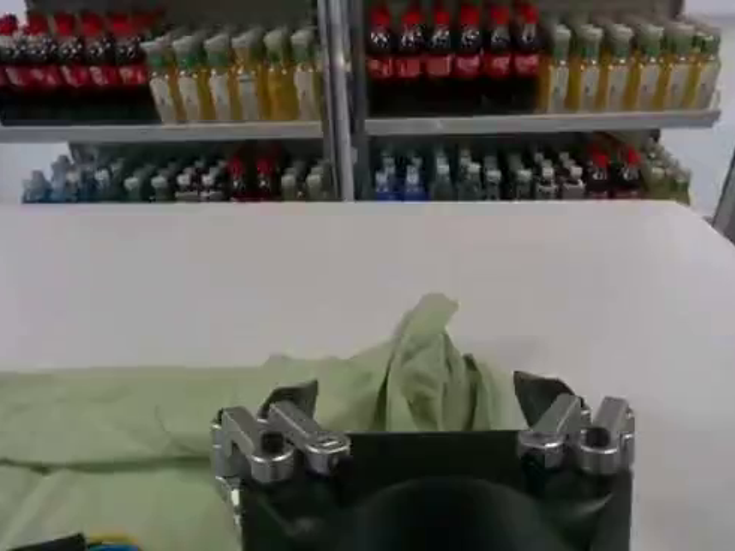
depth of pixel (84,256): 52.5 cm
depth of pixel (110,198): 143.6 cm
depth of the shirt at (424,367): 29.6 cm
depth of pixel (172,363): 36.7 cm
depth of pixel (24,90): 133.0 cm
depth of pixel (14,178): 213.7 cm
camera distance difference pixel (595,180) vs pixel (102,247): 73.7 cm
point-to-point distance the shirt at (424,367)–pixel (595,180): 117.7 cm
